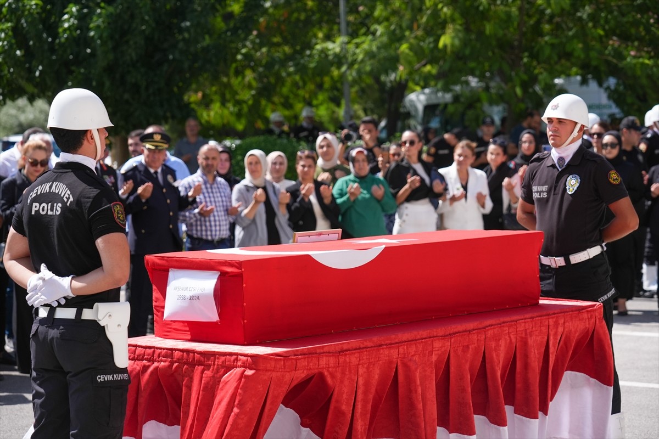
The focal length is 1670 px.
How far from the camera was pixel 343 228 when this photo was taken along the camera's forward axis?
16116mm

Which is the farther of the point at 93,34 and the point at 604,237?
the point at 93,34

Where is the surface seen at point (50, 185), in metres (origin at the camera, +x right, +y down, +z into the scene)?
(-1.13, -0.14, 6.77)

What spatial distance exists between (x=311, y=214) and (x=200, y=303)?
8.26 m

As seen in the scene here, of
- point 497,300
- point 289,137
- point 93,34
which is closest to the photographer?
point 497,300

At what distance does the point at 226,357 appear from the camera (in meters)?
7.05

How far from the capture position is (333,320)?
770 centimetres

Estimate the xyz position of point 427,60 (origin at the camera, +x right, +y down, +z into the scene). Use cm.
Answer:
(174, -284, 2969)

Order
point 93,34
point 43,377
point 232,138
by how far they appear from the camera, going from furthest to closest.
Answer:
1. point 232,138
2. point 93,34
3. point 43,377

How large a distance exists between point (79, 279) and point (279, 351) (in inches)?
36.0

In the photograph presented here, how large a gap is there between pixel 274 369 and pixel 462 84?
73.5ft

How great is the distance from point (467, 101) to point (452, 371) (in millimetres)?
21377

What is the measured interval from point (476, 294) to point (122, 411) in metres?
2.56

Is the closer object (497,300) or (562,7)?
(497,300)

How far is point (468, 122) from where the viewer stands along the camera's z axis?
29631 millimetres

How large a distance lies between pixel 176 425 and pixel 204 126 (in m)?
31.0

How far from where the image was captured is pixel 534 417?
8558mm

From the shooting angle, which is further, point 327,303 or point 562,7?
point 562,7

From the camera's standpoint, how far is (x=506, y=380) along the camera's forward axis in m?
8.73

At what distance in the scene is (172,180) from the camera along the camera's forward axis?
49.4 feet

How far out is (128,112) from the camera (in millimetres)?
28160

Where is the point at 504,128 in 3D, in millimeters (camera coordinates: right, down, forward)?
(3040, -1589, 29003)

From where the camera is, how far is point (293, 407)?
759 cm
